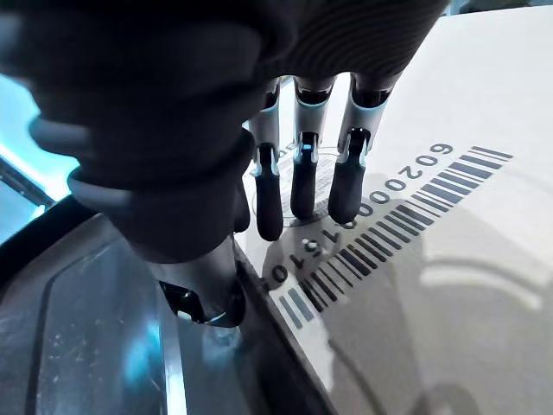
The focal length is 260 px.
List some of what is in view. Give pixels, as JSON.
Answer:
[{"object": "housing", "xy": [96, 347]}]

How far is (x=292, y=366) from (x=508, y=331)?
0.070 meters

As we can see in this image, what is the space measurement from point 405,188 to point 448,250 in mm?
41

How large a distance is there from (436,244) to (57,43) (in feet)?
0.407

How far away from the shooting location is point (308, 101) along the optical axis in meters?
0.128

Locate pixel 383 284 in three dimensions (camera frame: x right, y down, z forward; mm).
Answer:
(45, 27, 103)

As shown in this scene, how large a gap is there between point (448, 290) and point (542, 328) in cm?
2.6

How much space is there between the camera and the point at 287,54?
5.8 centimetres

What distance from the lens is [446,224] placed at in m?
0.110

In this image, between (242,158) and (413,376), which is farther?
(413,376)

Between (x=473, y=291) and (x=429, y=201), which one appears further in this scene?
(x=429, y=201)

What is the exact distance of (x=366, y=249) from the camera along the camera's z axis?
0.383 feet

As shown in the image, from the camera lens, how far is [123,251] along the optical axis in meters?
0.187

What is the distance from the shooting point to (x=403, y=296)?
0.319 ft

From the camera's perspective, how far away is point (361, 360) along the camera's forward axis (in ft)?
0.292

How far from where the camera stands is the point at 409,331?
0.089m

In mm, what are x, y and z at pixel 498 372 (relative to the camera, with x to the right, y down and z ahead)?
(68, 46, 76)
